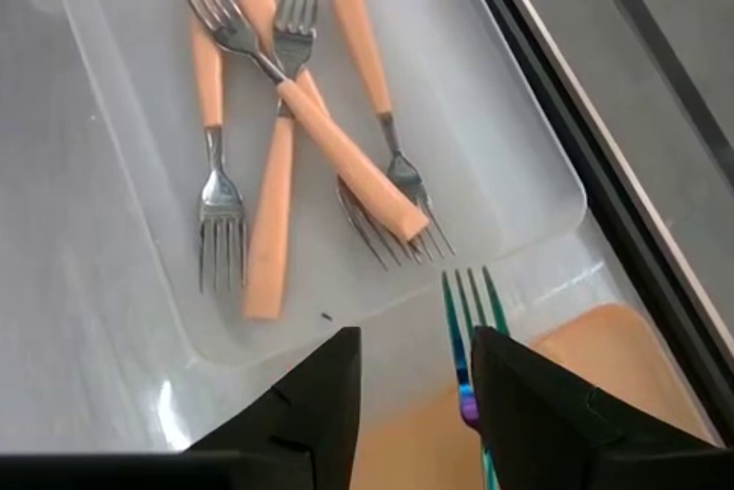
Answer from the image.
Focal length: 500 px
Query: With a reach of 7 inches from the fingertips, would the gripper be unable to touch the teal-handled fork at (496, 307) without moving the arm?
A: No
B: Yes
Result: A: No
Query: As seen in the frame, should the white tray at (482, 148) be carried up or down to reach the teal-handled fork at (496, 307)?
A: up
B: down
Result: B: down
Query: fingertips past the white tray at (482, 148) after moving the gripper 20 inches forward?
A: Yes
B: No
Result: A: Yes
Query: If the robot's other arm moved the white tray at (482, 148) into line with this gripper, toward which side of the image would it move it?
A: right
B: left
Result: B: left
